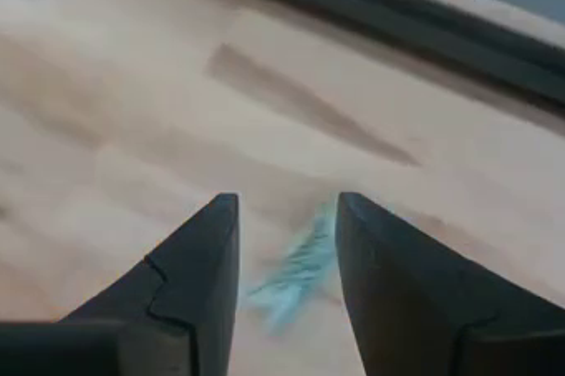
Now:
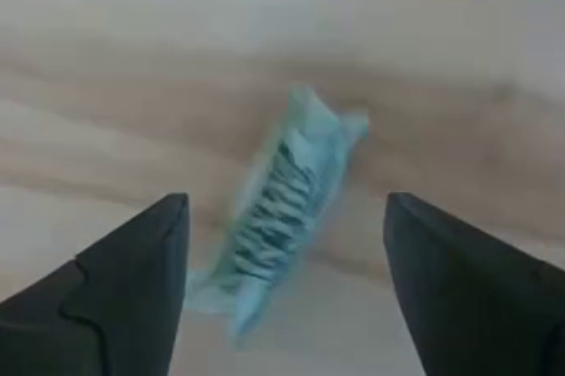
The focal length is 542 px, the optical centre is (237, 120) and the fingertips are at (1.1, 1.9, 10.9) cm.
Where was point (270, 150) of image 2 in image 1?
[310, 227]
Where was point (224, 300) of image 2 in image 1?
[274, 296]
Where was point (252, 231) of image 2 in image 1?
[292, 263]
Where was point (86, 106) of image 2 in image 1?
[207, 180]
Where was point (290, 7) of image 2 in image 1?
[335, 156]
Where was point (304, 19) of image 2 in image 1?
[341, 163]
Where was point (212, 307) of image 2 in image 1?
[266, 300]
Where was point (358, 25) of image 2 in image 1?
[369, 174]
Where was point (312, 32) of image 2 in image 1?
[344, 171]
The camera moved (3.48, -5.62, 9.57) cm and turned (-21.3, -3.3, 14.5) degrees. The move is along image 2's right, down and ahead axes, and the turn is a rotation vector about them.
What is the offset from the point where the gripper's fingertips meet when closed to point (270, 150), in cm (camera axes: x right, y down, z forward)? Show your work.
In image 1: (310, 227)
Lens distortion: small
With the camera's turn undone = (310, 227) rotated by (21.3, 3.3, -14.5) degrees = (341, -1)
Parallax in y = -1 - 150 = -151 px
Pixels from centre = -1 - 120 = -121 px
Depth = (focal length * move down - pixels from centre * move ahead) / parallax = (542 * (-5.62) - (-121) * 9.57) / (-151) = (-3046.04 - (-1157.97)) / (-151) = -1888.07 / (-151) = 12.5 cm
Right of the camera = (x - centre x) * depth / focal length = (270 - 237) * 12.5 / 542 = 0.8 cm
Down from the camera = (y - centre y) * depth / focal length = (150 - 120) * 12.5 / 542 = 0.7 cm
Offset = (right, down, depth) - fingertips = (0.8, 0.7, 12.5) - (1.1, 1.9, 10.9) = (-0.3, -1.2, 1.6) cm
Between the fingers? no
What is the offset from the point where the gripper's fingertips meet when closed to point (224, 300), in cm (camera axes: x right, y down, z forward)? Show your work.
In image 1: (274, 296)
Lens distortion: small
With the camera's turn undone = (274, 296) rotated by (21.3, 3.3, -14.5) degrees = (320, 73)
Parallax in y = 73 - 300 = -227 px
Pixels from centre = 73 - 120 = -47 px
Depth = (focal length * move down - pixels from centre * move ahead) / parallax = (542 * (-5.62) - (-47) * 9.57) / (-227) = (-3046.04 - (-449.79)) / (-227) = -2596.25 / (-227) = 11.4 cm
Right of the camera = (x - centre x) * depth / focal length = (224 - 237) * 11.4 / 542 = -0.3 cm
Down from the camera = (y - centre y) * depth / focal length = (300 - 120) * 11.4 / 542 = 3.8 cm
Offset = (right, down, depth) - fingertips = (-0.3, 3.8, 11.4) - (1.1, 1.9, 10.9) = (-1.4, 1.9, 0.5) cm
Between the fingers? no
